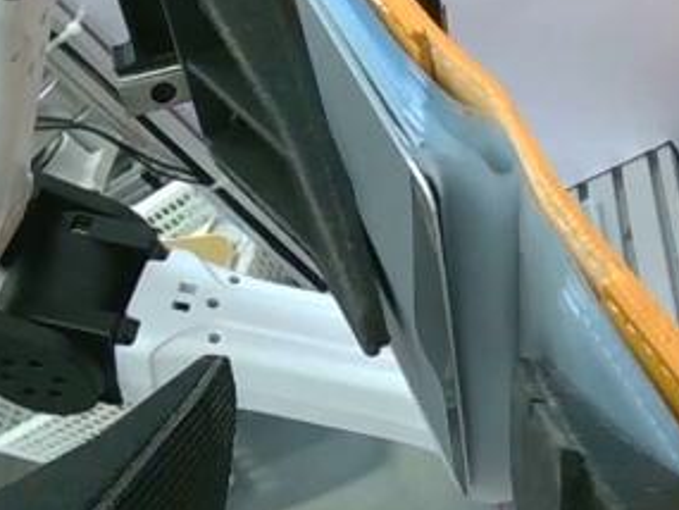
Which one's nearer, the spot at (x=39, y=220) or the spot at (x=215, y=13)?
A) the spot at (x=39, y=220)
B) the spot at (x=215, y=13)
B

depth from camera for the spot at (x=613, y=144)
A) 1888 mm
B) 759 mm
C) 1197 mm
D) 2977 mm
B

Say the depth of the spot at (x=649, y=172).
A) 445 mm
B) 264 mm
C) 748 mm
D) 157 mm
C

